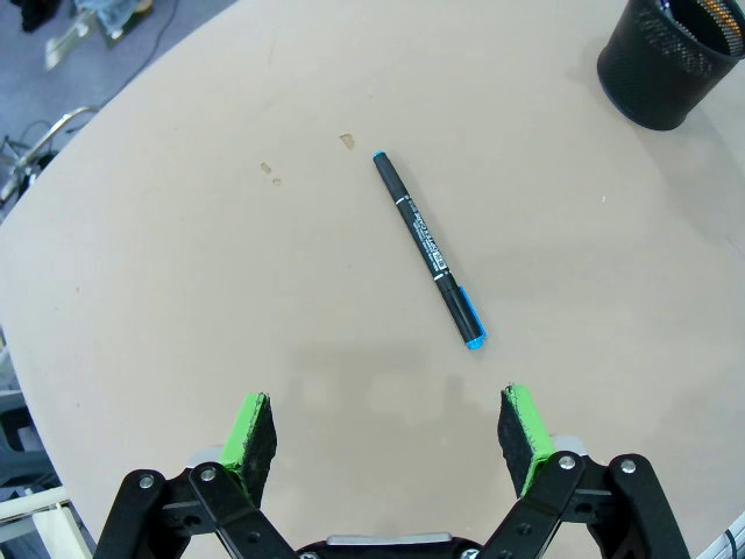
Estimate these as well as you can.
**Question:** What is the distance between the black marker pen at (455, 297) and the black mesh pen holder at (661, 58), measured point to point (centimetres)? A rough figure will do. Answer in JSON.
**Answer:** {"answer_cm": 19}

